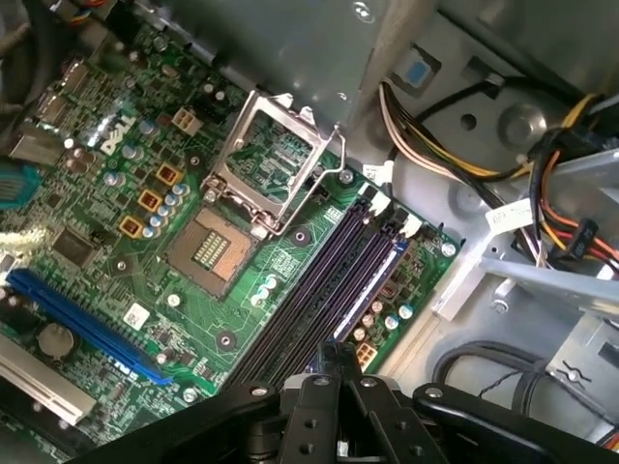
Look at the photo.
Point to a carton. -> not in frame
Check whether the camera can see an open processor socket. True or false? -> true
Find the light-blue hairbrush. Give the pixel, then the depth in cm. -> light-blue hairbrush not found
